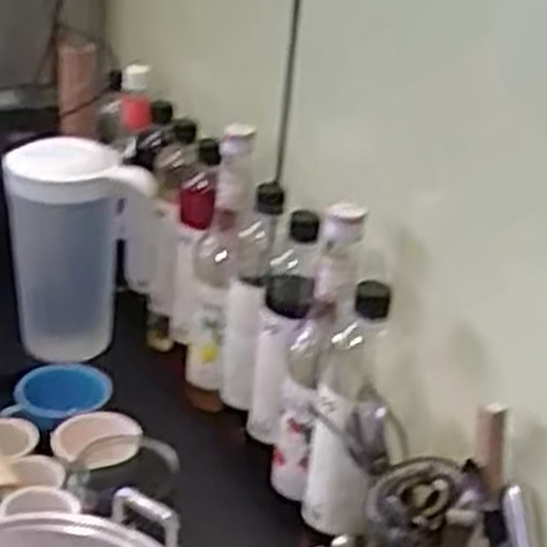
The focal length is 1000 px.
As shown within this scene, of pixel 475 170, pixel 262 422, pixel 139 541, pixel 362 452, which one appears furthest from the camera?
pixel 262 422

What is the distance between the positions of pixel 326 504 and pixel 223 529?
135 mm

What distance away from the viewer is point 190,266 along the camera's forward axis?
3.612 ft

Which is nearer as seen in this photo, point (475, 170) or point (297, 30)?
point (475, 170)

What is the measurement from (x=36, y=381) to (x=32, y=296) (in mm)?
175

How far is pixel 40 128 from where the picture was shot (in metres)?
1.200

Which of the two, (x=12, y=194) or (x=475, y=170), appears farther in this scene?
(x=12, y=194)

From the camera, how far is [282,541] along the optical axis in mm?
908

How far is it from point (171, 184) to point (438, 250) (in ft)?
1.353

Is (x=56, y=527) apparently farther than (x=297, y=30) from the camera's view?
No

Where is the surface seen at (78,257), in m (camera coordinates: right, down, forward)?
(-0.225, -0.018, 1.151)

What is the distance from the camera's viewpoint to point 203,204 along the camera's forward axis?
111.2 centimetres

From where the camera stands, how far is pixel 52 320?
1205 mm

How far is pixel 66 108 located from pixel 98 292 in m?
0.240

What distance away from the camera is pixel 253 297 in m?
1.006

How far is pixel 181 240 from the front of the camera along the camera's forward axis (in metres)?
1.119

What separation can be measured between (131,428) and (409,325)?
0.877ft

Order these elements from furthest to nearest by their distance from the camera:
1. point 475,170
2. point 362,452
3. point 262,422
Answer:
point 262,422 → point 475,170 → point 362,452

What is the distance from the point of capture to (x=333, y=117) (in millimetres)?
1096

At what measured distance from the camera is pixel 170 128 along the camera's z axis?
1.202 m

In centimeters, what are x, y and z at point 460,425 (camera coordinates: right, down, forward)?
(15.6, 12.8, 84.3)

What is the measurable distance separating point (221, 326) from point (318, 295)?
213 mm

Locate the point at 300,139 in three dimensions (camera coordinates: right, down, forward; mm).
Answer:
(27, -136, 1062)
